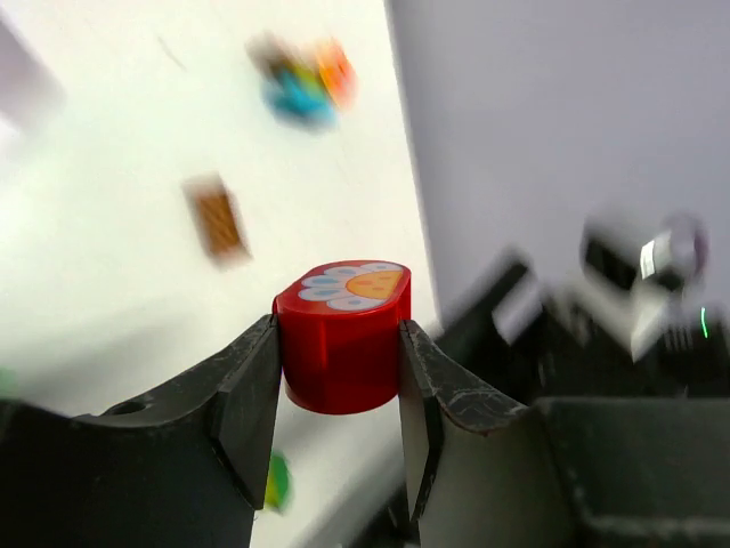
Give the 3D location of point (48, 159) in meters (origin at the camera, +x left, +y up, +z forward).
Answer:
(0.205, 0.079, 0.295)

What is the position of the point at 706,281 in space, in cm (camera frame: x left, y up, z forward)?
(-45.2, -0.4, 57.1)

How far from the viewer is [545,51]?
61.6cm

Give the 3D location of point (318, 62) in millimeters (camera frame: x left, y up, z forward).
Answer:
(44, 250, 516)

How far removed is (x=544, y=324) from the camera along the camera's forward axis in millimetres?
315

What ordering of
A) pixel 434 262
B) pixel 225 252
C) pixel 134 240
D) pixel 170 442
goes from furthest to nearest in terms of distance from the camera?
pixel 434 262
pixel 225 252
pixel 134 240
pixel 170 442

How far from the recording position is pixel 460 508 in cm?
6.5

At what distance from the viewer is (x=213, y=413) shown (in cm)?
7.9

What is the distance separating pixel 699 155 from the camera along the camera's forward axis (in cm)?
54.5

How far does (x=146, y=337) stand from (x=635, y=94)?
0.633 m

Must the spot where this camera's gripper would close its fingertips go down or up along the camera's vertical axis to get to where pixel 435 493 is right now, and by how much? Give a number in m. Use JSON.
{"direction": "down", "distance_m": 0.022}

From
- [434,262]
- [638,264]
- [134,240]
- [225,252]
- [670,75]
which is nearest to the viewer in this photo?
[638,264]

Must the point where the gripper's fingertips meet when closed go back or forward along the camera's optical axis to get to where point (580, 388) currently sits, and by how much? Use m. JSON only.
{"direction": "forward", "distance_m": 0.142}

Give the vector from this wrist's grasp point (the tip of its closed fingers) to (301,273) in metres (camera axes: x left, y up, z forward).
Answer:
(0.054, 0.022, 0.334)

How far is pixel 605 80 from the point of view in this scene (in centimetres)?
58.3

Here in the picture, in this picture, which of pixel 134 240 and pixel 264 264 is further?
pixel 264 264

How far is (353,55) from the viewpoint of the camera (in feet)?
1.876

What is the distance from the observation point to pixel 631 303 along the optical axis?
27.2 cm

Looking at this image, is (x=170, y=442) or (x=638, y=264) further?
(x=638, y=264)

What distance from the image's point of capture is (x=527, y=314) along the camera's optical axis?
1.067 feet

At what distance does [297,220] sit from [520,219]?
37.9 cm

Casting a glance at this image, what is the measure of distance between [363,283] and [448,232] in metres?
0.632

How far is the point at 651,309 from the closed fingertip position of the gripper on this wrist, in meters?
0.212

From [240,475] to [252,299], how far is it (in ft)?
1.119

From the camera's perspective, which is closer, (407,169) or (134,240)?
(134,240)

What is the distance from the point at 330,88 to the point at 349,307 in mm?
438

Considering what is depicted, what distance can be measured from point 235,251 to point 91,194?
0.413 feet
